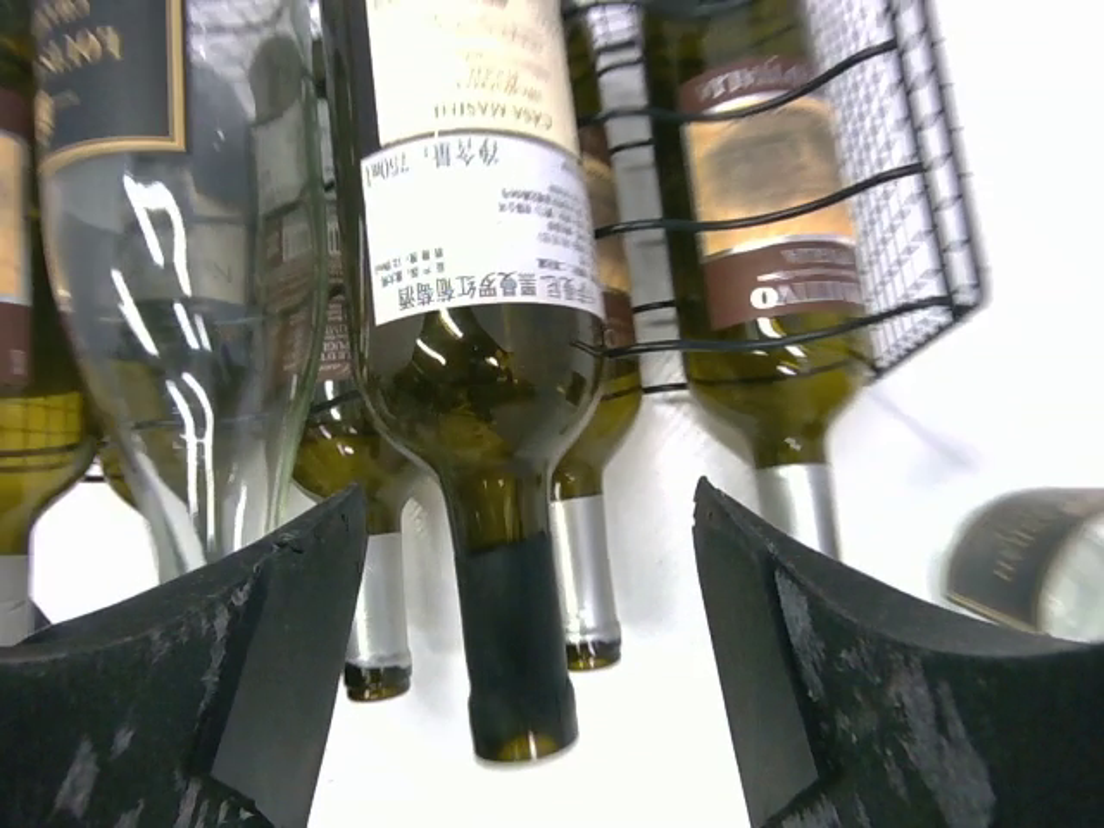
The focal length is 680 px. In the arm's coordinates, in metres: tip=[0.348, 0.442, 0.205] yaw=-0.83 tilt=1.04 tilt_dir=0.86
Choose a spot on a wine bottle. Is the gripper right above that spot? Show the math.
Wine bottle: at (47, 435)
Going straight down, the gripper lands at: (604, 514)
Gap right in the picture: about -0.177 m
Gap up in the picture: about 0.027 m
Picture right, in the arm's axes = (cos(yaw), sin(yaw)) = (cos(-0.83), sin(-0.83)) = (0.675, -0.738)
Picture up, in the arm's axes = (-sin(yaw), cos(yaw)) = (0.738, 0.675)
Move = gap right * picture right + gap up * picture up = -0.177 * (0.675, -0.738) + 0.027 * (0.738, 0.675) = (-0.100, 0.149) m
New position = tip + move = (0.348, 0.442) + (-0.100, 0.149) = (0.248, 0.591) m
Length of the move = sqrt((-0.100)^2 + 0.149^2) = 0.179 m
Lined up (within 0.02 m)? 0.179 >= 0.02, so no
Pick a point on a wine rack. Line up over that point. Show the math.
Wine rack: at (899, 268)
Going straight down, the gripper lands at: (604, 514)
Gap right in the picture: about 0.136 m
Gap up in the picture: about 0.114 m
Picture right, in the arm's axes = (cos(yaw), sin(yaw)) = (cos(-0.83), sin(-0.83)) = (0.675, -0.738)
Picture up, in the arm's axes = (-sin(yaw), cos(yaw)) = (0.738, 0.675)
Move = gap right * picture right + gap up * picture up = 0.136 * (0.675, -0.738) + 0.114 * (0.738, 0.675) = (0.176, -0.023) m
New position = tip + move = (0.348, 0.442) + (0.176, -0.023) = (0.524, 0.419) m
Length of the move = sqrt(0.176^2 + (-0.023)^2) = 0.177 m
Lined up before the move (within 0.02 m)? 0.177 >= 0.02, so no
